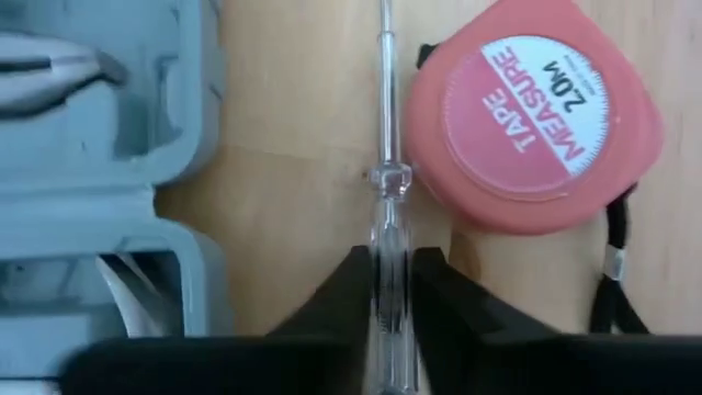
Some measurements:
the surface at 260,320 observed depth (centimetres) = 7.9
the surface at 562,233 → the surface at 155,173 length (centimetres) = 8.8
distance camera to the surface at 479,211 (centimetres) = 7.3
range the surface at 88,104 to the surface at 479,211 (centimetres) = 9.1
camera-to-surface at 562,233 distance (centimetres) = 7.3
d(the surface at 235,216, the surface at 260,320) (centimetres) = 2.4
sensor-to-surface at 228,72 distance (centimetres) = 8.1
the surface at 88,104 depth (from camera) (centimetres) = 8.2
